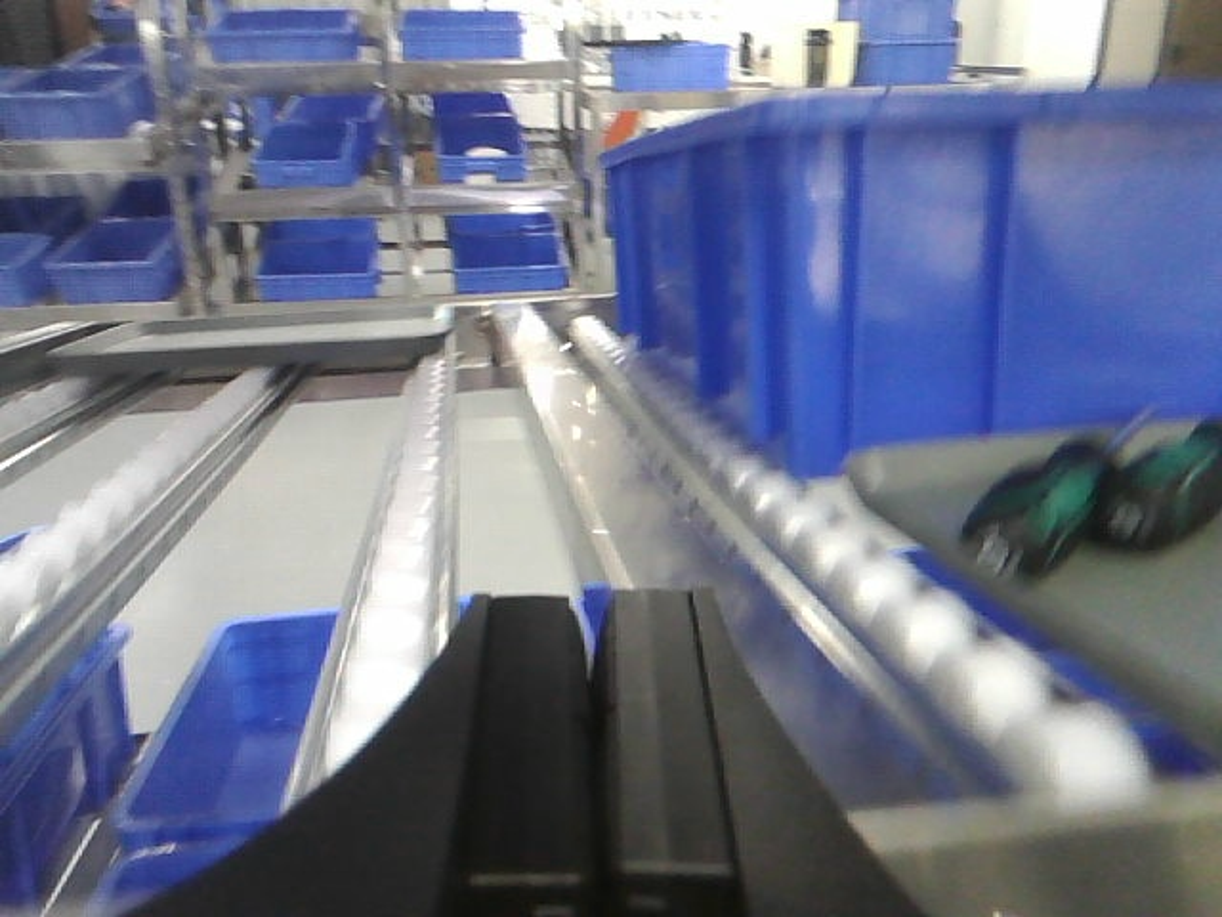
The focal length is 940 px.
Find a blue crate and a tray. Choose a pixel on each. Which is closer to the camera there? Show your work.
Blue crate: at (210, 778), depth ≈ 113.8 cm
Tray: at (358, 339), depth ≈ 86.7 cm
Comparison: 86.7 < 113.8
Closer: tray
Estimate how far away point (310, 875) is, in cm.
6.5
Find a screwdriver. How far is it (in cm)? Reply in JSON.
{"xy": [1165, 495], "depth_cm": 31.6}
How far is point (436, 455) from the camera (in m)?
0.55
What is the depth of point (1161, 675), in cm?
25.7
